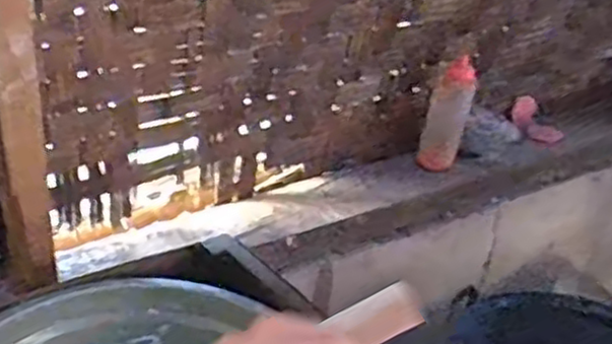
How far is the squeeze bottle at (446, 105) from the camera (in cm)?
118.1
